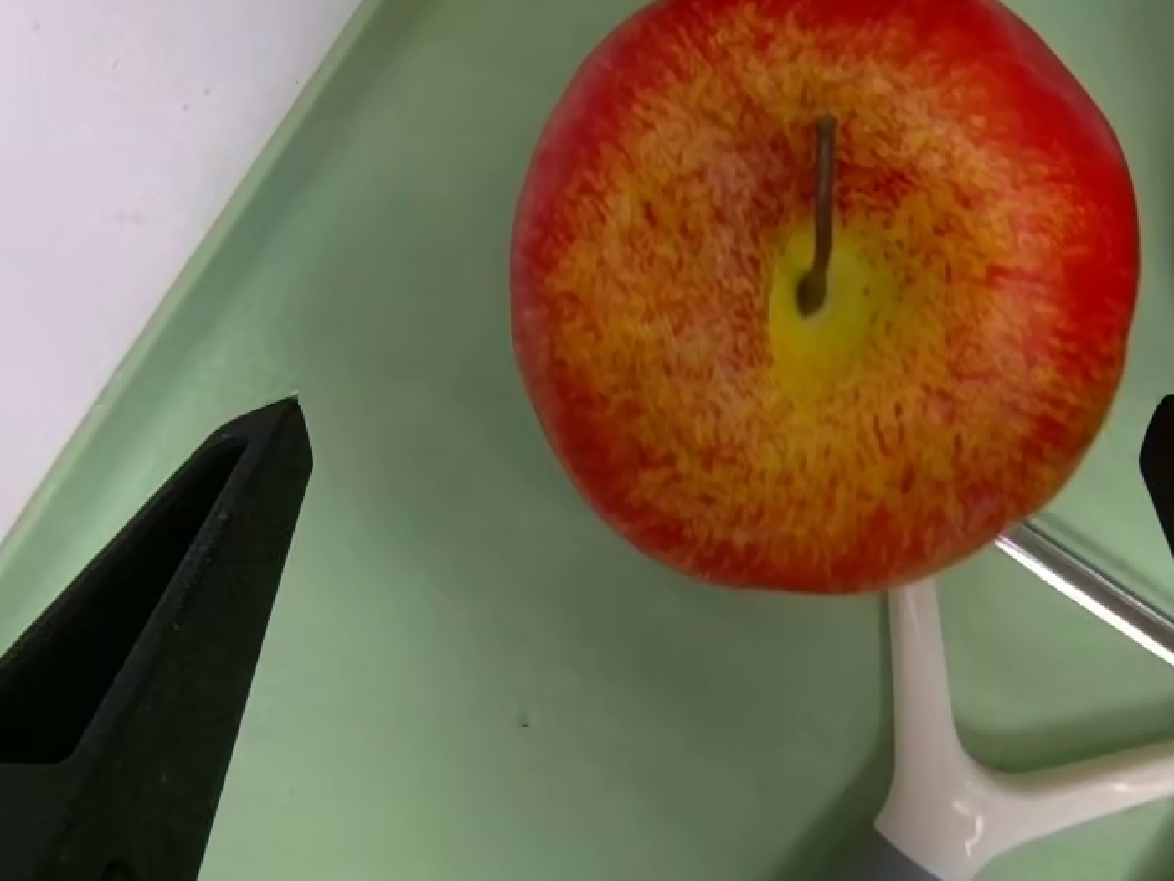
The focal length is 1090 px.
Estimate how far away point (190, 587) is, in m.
0.088
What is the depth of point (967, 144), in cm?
11.7
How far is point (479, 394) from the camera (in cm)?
19.0
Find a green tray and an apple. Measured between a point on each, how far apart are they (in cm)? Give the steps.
Green tray: at (556, 779), depth: about 19.0 cm
Apple: at (824, 260), depth: about 11.8 cm
Gap across the image: about 8.3 cm
Depth gap = 19.0 - 11.8 = 7.2 cm
Distance = sqrt(gap across the image^2 + depth gap^2) = sqrt(8.3^2 + 7.2^2) = 11.0 cm
